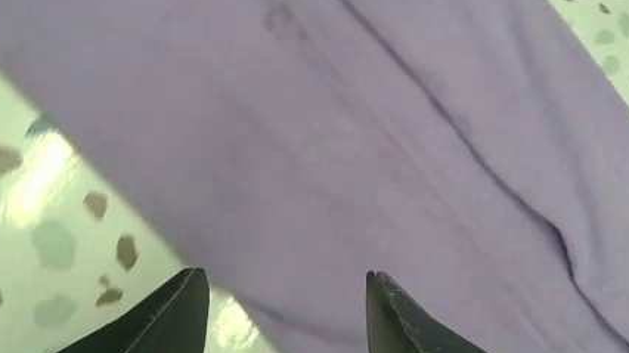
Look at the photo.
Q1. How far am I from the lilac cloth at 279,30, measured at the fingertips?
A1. roughly 156 mm

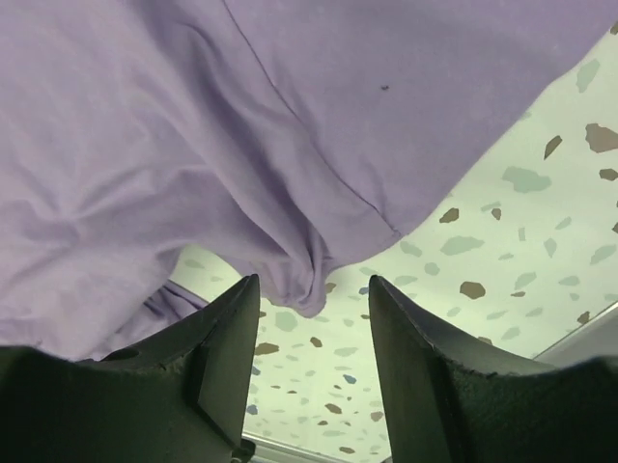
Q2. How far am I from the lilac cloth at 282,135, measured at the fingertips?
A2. roughly 88 mm

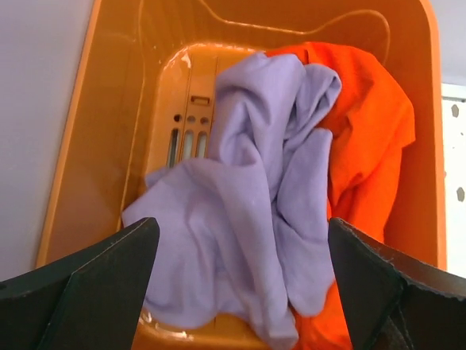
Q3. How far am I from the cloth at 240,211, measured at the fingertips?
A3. roughly 76 mm

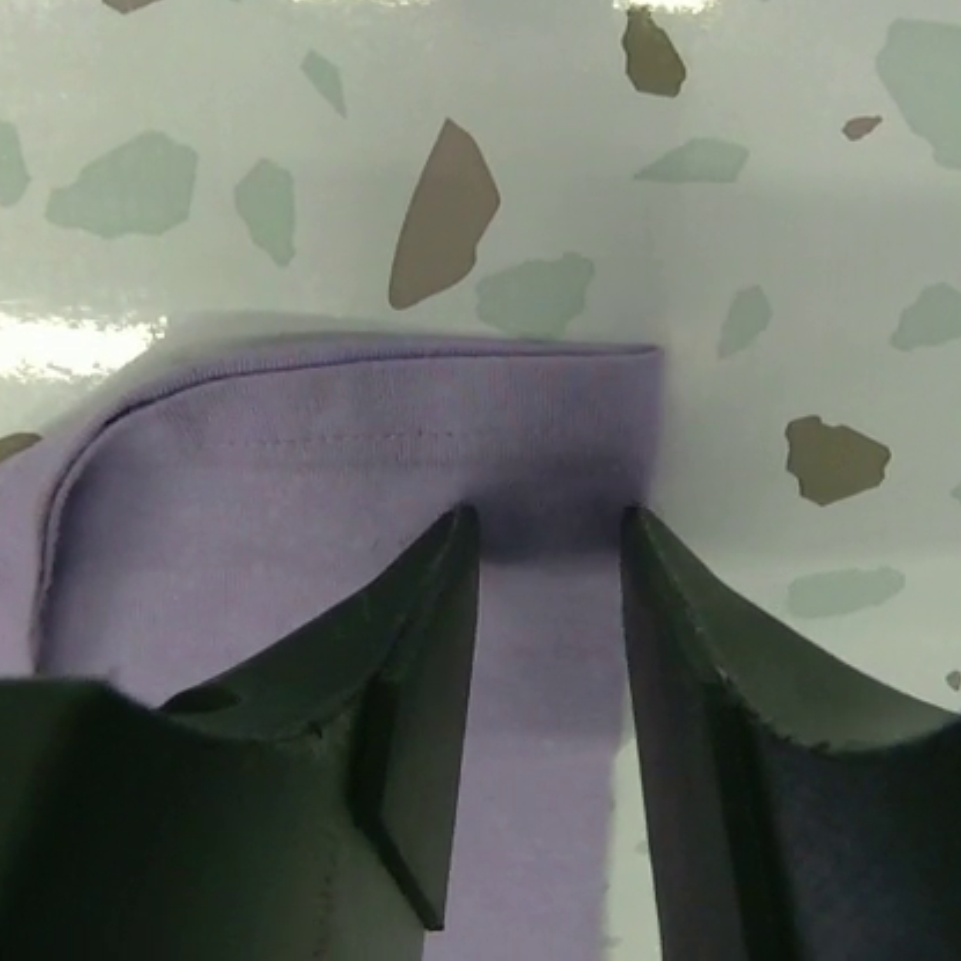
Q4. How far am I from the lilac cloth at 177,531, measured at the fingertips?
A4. roughly 60 mm

